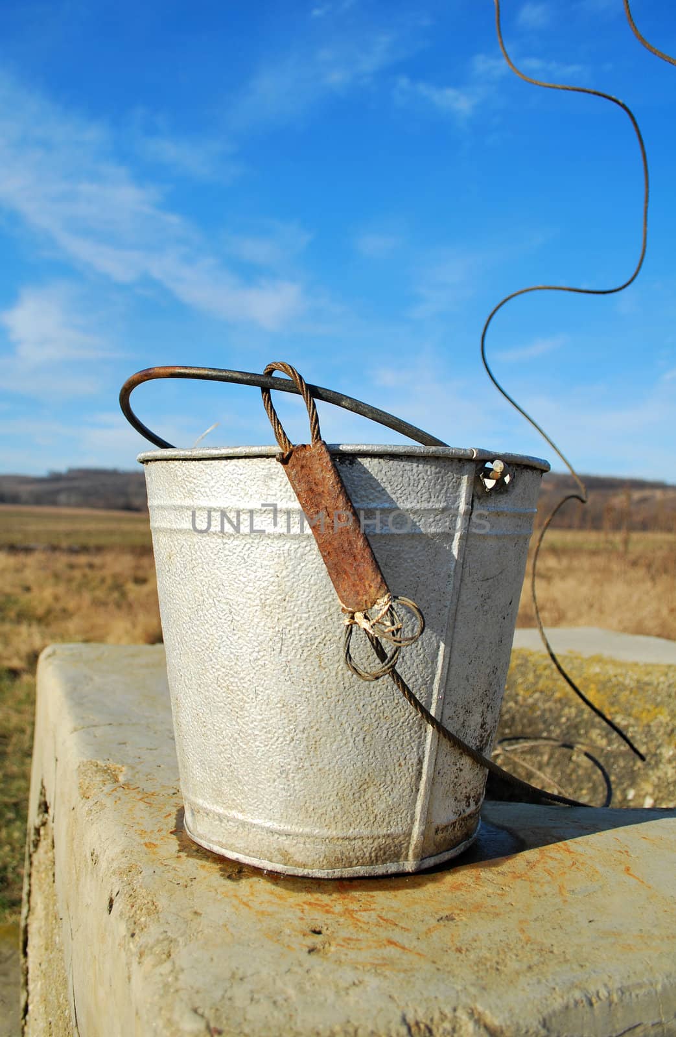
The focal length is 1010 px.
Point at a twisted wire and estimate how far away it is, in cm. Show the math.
Pixel: (463, 745)
Endpoints: (365, 632), (587, 805)
Size in the image = sqrt((587 - 365)^2 + (805 - 632)^2) = 281 px
Actual size: about 20.3 cm
Depth = focal length * actual size / size in the image = 1010 * 20.3 / 281 = 73.0 cm
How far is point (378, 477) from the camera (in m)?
0.676
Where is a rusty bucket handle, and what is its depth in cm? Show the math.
Pixel: (262, 385)
Endpoints: (122, 388), (446, 444)
Size in the image = sqrt((446 - 122)^2 + (444 - 388)^2) = 329 px
Actual size: about 22.4 cm
Depth = focal length * actual size / size in the image = 1010 * 22.4 / 329 = 68.8 cm
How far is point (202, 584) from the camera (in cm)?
72.1
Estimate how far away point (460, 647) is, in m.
0.722
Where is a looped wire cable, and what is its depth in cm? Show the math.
Pixel: (306, 399)
Endpoints: (280, 360), (292, 448)
Size in the image = sqrt((292 - 280)^2 + (448 - 360)^2) = 89 px
Actual size: about 5.9 cm
Depth = focal length * actual size / size in the image = 1010 * 5.9 / 89 = 67.0 cm
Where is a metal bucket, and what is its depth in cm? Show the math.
Pixel: (291, 672)
Endpoints: (316, 874), (350, 445)
Size in the image = sqrt((350 - 316)^2 + (874 - 445)^2) = 430 px
Actual size: about 30.2 cm
Depth = focal length * actual size / size in the image = 1010 * 30.2 / 430 = 70.9 cm
